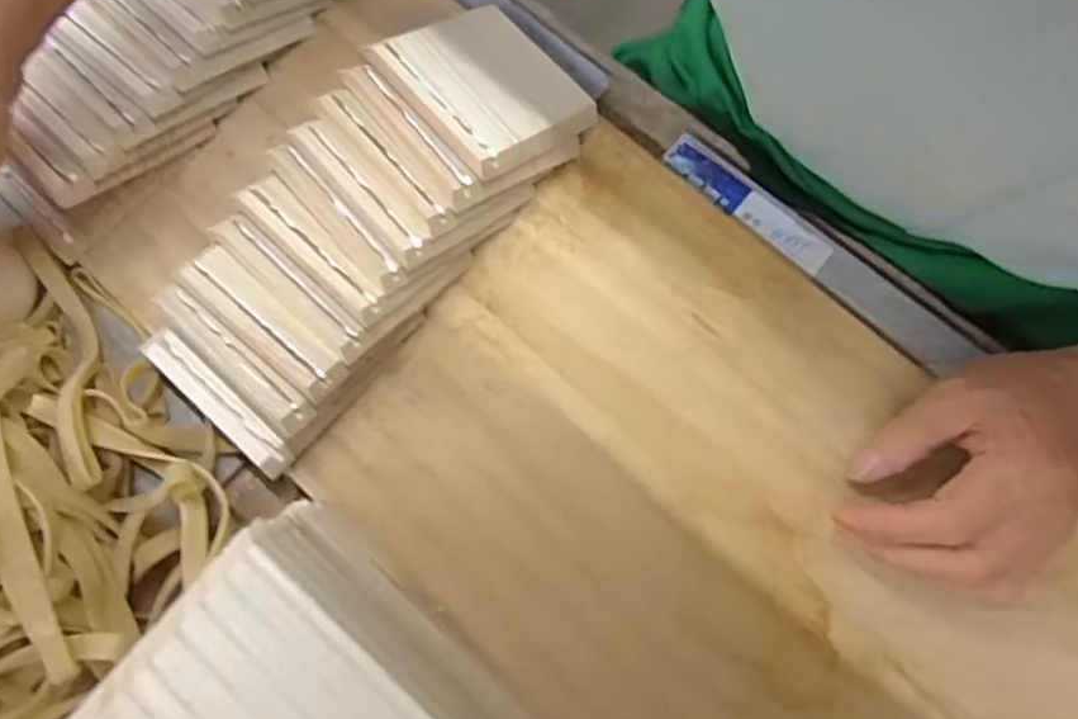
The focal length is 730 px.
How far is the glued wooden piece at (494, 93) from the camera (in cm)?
38.7
